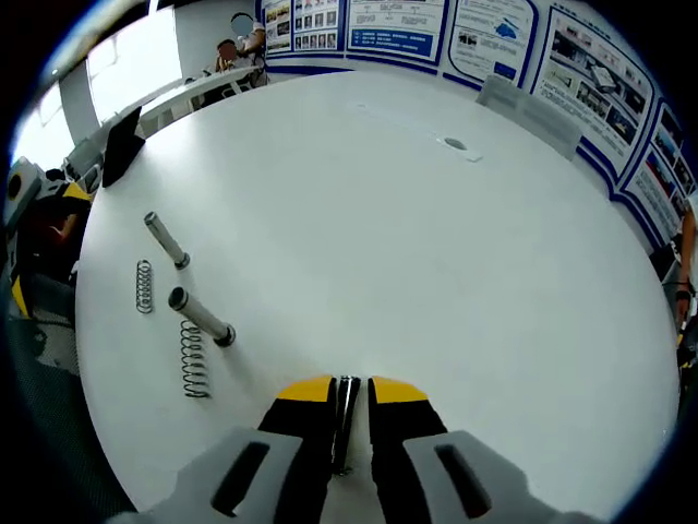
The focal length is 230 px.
Which is farther out, the pin at column 346, row 415 or point column 410, row 98? -> point column 410, row 98
Measure how far the pin at column 346, row 415 and point column 410, row 98 are from each other. I need it in cm. Number only. -> 66
I wonder if point column 278, row 96 is further away from the camera than point column 437, row 326. -> Yes.
distance from camera to point column 189, row 323? I need it in cm. Number only. -> 13
I want the one farther from the camera, point column 194, row 240 or point column 395, row 182. -> point column 395, row 182
distance point column 395, row 182 and point column 194, row 240
I need it in cm. Number only. -> 21
